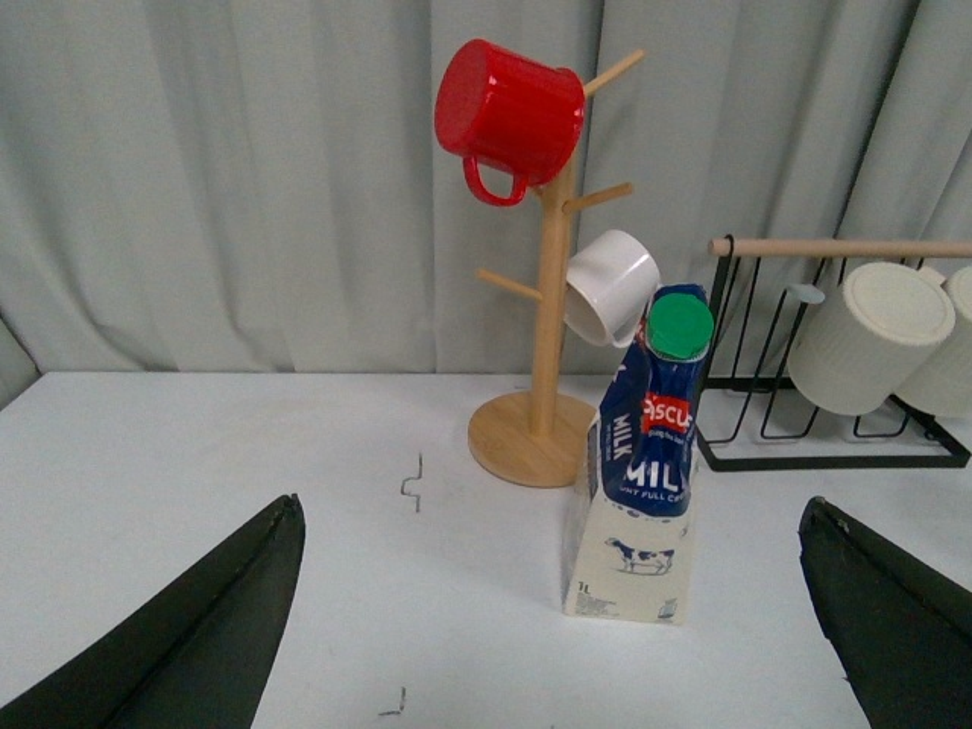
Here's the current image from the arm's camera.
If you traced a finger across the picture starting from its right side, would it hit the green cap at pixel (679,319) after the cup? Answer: No.
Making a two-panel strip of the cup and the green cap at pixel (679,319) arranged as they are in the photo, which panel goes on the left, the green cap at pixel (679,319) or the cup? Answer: The cup.
